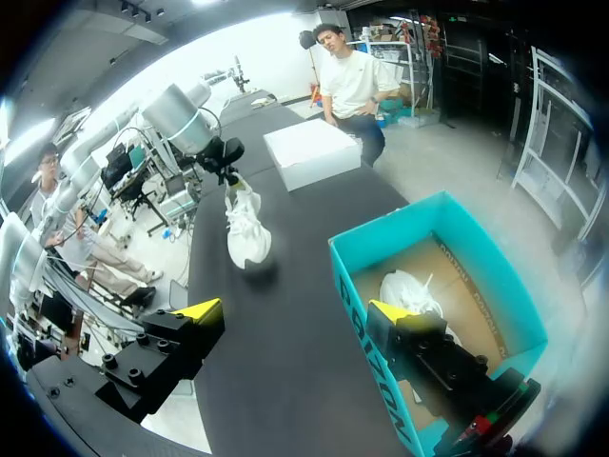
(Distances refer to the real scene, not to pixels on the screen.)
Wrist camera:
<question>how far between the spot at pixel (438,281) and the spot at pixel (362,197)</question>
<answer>339 mm</answer>
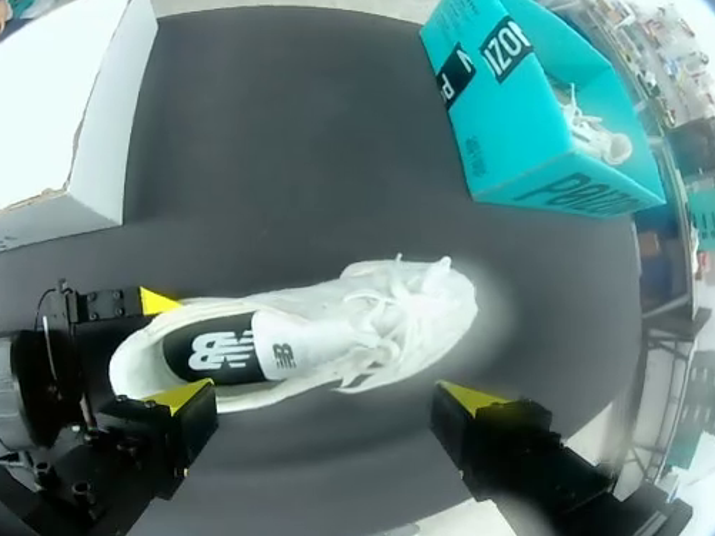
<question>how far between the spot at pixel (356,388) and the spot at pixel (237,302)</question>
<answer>135 mm</answer>
